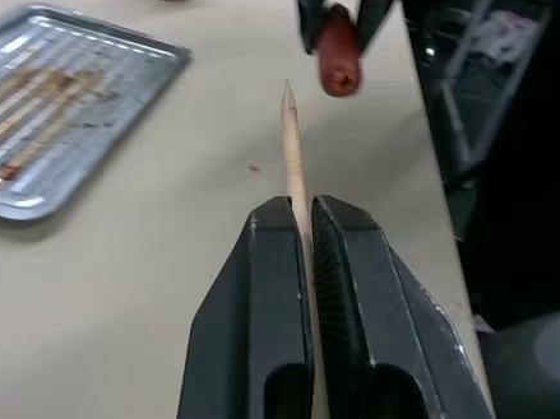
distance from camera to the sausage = 214 mm
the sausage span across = 19 mm
